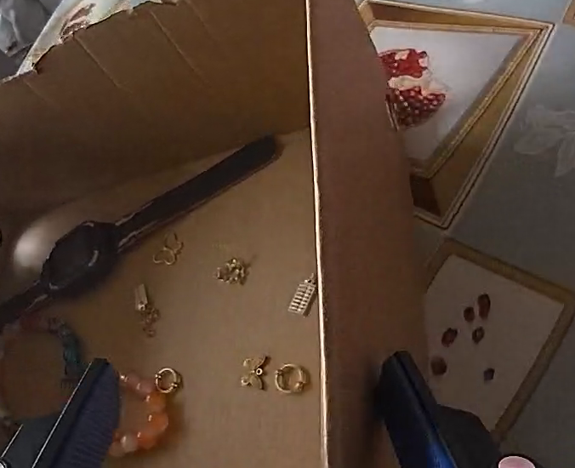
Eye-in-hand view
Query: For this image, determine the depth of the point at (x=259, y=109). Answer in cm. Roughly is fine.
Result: 28 centimeters
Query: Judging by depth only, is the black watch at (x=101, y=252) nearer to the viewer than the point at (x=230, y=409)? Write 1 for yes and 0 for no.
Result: 0
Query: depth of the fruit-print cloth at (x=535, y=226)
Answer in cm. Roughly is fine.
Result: 20 centimeters
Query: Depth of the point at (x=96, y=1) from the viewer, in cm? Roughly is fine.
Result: 53 centimeters
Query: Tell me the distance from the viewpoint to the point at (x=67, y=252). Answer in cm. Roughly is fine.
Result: 30 centimeters
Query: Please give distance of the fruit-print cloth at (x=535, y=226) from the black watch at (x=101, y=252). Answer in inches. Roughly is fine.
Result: 9 inches
